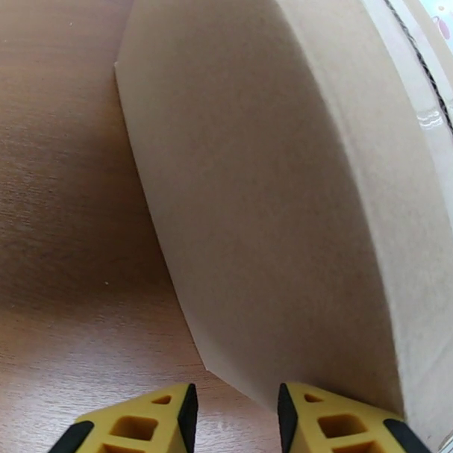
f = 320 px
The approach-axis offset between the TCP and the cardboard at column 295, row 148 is 1.1cm.
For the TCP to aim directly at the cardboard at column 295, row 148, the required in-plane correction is 1.0cm to the right and 7.0cm up.
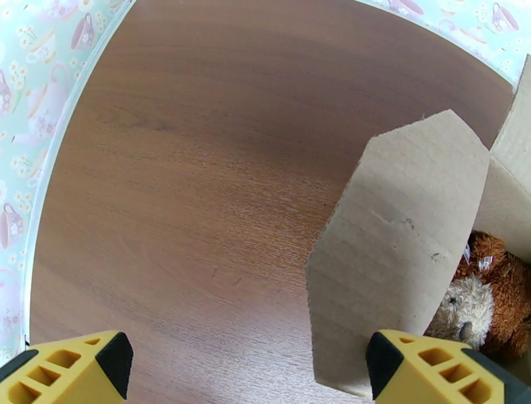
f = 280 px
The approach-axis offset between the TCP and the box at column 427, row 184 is 3.1cm.
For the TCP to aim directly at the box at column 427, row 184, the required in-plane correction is 6.8cm to the right and 5.0cm up.
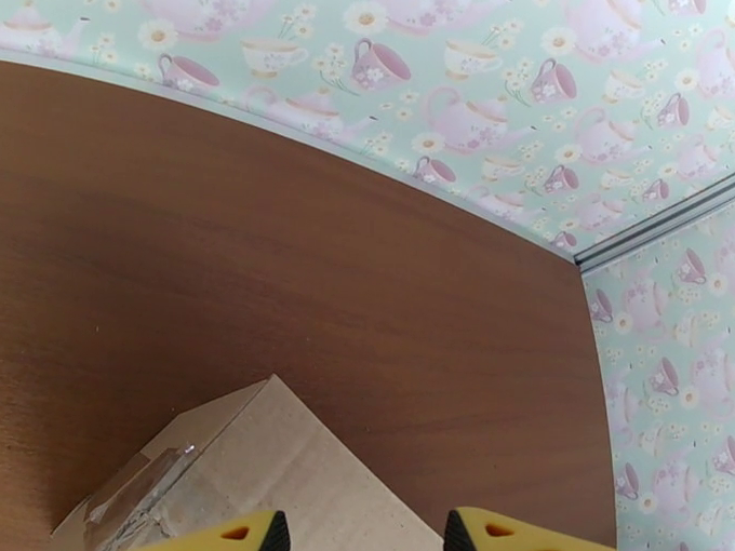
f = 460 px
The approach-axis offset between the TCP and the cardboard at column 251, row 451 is 4.2cm.
